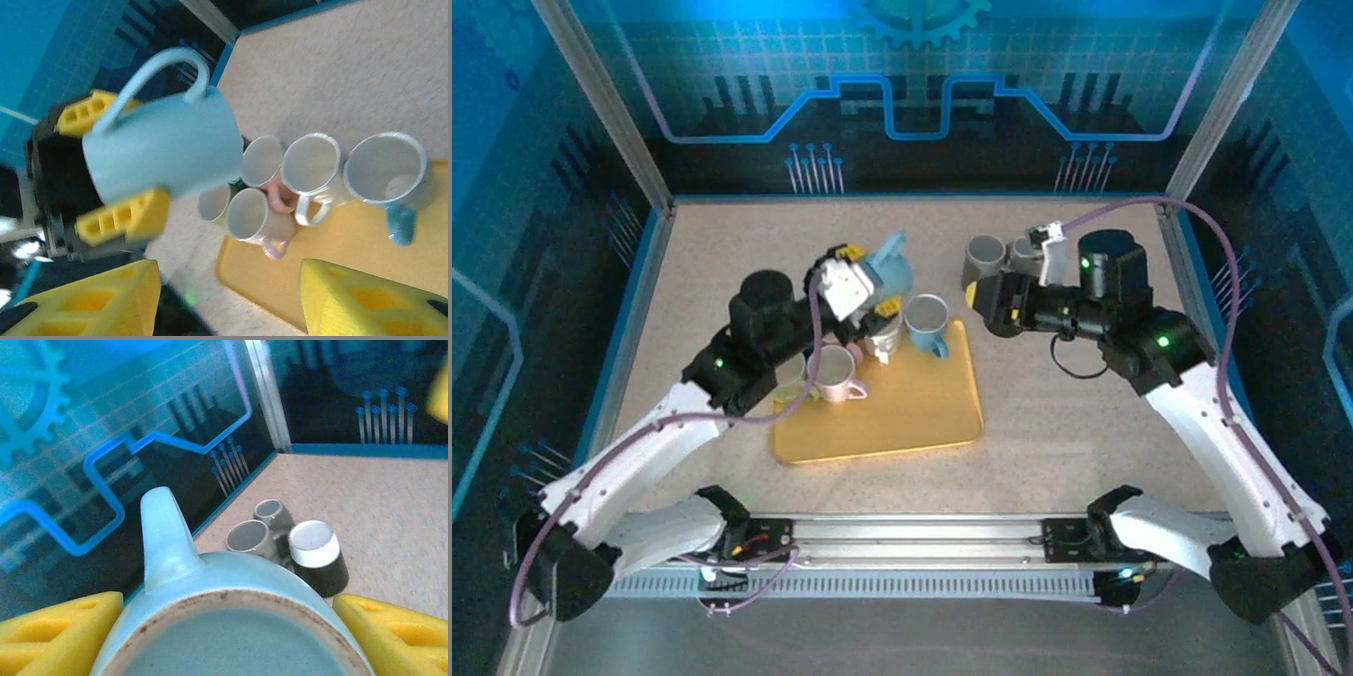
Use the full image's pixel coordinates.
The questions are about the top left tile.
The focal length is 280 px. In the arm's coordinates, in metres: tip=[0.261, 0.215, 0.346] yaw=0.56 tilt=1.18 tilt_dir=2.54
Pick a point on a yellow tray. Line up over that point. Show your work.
Yellow tray: pixel (336, 245)
Spot straight below the gripper: (441, 316)
Gap right in the picture ~ -0.097 m
Gap up in the picture ~ 0.098 m
Picture right, in the arm's axes = (cos(yaw), sin(yaw)) = (cos(0.56), sin(0.56)) = (0.847, 0.531)
Picture up, in the arm's axes = (-sin(yaw), cos(yaw)) = (-0.531, 0.847)
Move = gap right * picture right + gap up * picture up = -0.097 * (0.847, 0.531) + 0.098 * (-0.531, 0.847) = (-0.134, 0.031) m
Target = tip + move = (0.261, 0.215) + (-0.134, 0.031) = (0.127, 0.246) m
Distance to move = sqrt((-0.134)**2 + 0.031**2) = 0.138 m
Lined up already (within 0.02 m)? 0.138 >= 0.02, so no
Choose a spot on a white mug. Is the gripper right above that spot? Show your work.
White mug: pixel (311, 164)
Spot straight below the gripper: (441, 316)
Gap right in the picture ~ -0.072 m
Gap up in the picture ~ 0.190 m
Picture right, in the arm's axes = (cos(yaw), sin(yaw)) = (cos(0.56), sin(0.56)) = (0.847, 0.531)
Picture up, in the arm's axes = (-sin(yaw), cos(yaw)) = (-0.531, 0.847)
Move = gap right * picture right + gap up * picture up = -0.072 * (0.847, 0.531) + 0.190 * (-0.531, 0.847) = (-0.162, 0.123) m
Target = tip + move = (0.261, 0.215) + (-0.162, 0.123) = (0.099, 0.338) m
Distance to move = sqrt((-0.162)**2 + 0.123**2) = 0.203 m
Lined up (within 0.02 m)? 0.203 >= 0.02, so no
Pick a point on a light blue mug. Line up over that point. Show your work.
Light blue mug: pixel (175, 140)
Spot straight below the gripper: (441, 316)
Gap right in the picture ~ -0.060 m
Gap up in the picture ~ 0.095 m
Picture right, in the arm's axes = (cos(yaw), sin(yaw)) = (cos(0.56), sin(0.56)) = (0.847, 0.531)
Picture up, in the arm's axes = (-sin(yaw), cos(yaw)) = (-0.531, 0.847)
Move = gap right * picture right + gap up * picture up = -0.060 * (0.847, 0.531) + 0.095 * (-0.531, 0.847) = (-0.101, 0.049) m
Target = tip + move = (0.261, 0.215) + (-0.101, 0.049) = (0.160, 0.264) m
Distance to move = sqrt((-0.101)**2 + 0.049**2) = 0.112 m
Lined up already (within 0.02 m)? 0.112 >= 0.02, so no
